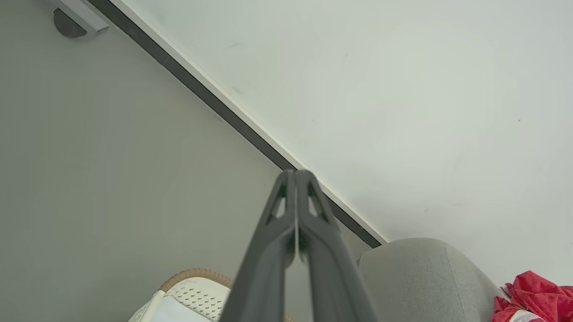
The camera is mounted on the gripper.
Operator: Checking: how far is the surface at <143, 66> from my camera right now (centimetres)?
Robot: Estimated at 73.1 cm.
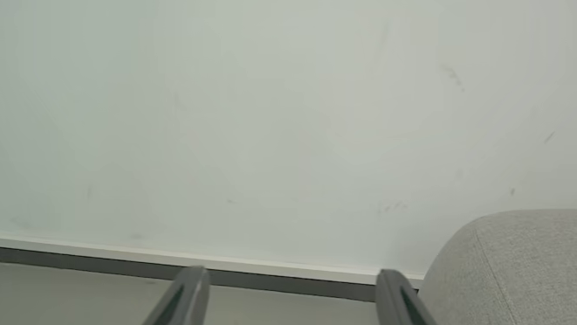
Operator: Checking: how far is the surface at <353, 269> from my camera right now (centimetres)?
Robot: Estimated at 80.9 cm.
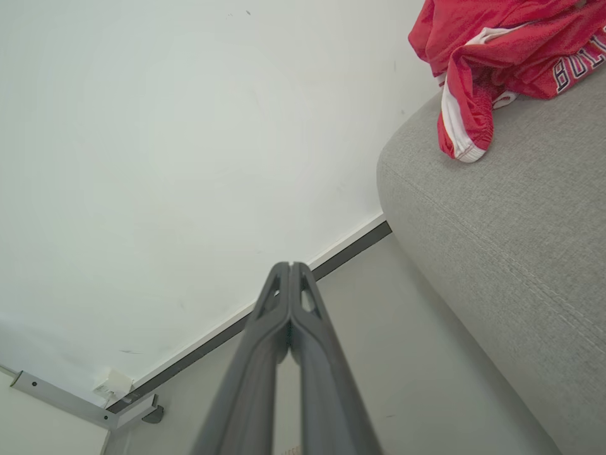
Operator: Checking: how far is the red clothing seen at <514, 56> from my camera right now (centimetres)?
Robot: Estimated at 25.9 cm.
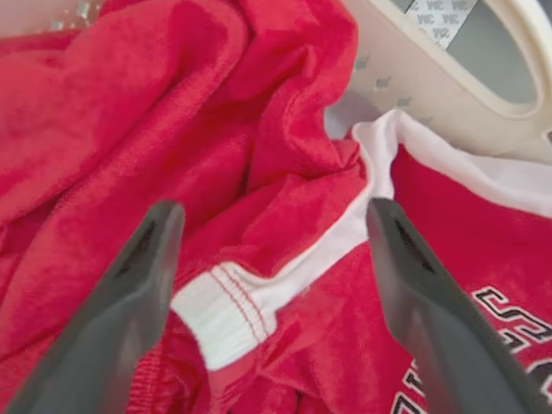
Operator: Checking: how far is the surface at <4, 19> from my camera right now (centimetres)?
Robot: Estimated at 14.1 cm.
